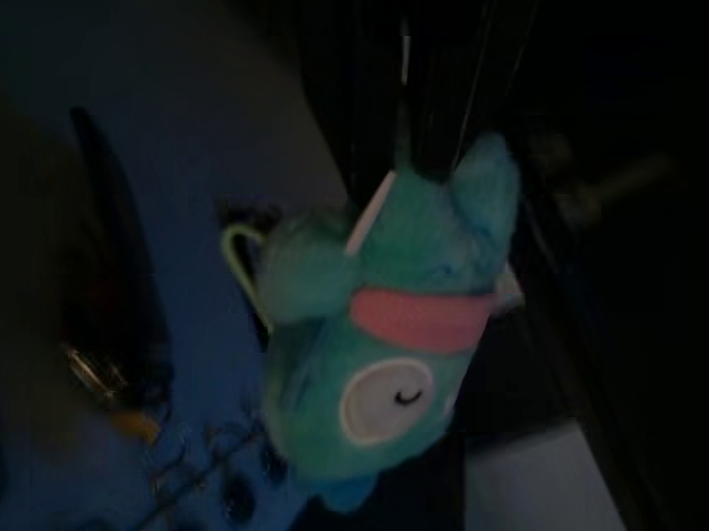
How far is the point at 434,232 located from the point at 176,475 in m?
0.18

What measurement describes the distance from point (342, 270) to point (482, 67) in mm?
45

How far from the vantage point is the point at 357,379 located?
0.358 feet

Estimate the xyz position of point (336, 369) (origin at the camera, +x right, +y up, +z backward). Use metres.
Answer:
(-0.004, -0.023, -0.107)

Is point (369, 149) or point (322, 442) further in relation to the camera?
point (322, 442)

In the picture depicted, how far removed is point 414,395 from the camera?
0.391ft

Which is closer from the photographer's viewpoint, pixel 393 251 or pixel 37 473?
pixel 393 251

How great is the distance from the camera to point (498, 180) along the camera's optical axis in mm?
106

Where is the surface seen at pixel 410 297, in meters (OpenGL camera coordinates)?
(0.012, -0.007, -0.102)

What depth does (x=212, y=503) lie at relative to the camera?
0.23 metres

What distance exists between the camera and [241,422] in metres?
0.27

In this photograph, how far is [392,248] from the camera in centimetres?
9.7

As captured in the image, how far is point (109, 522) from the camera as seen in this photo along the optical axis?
17.4cm

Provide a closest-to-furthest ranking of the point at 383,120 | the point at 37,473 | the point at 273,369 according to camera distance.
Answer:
1. the point at 383,120
2. the point at 273,369
3. the point at 37,473

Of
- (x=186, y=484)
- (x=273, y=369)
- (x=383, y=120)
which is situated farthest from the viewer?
(x=186, y=484)

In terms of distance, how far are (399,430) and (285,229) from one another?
61mm

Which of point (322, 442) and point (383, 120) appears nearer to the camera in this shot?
point (383, 120)

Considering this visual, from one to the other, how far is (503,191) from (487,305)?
27 millimetres

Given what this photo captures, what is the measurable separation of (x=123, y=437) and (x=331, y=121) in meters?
0.17

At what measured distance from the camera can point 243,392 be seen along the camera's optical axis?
0.29 m

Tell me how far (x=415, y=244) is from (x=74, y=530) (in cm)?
15.4

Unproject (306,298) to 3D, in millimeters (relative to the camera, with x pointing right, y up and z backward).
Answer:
(-10, -7, -98)

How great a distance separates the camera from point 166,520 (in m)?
0.20
